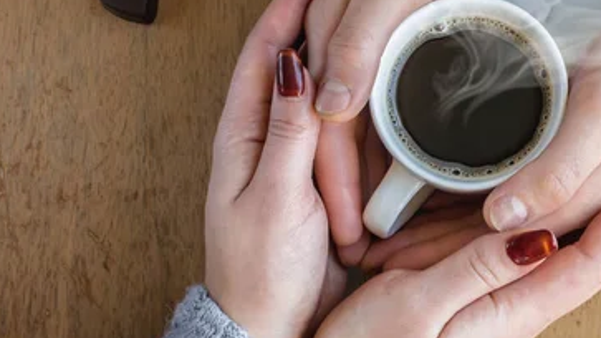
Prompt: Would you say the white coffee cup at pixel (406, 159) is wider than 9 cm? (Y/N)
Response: N.

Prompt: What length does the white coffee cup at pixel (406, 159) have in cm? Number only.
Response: 10.3

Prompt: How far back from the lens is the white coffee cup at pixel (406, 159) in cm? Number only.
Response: 54.4

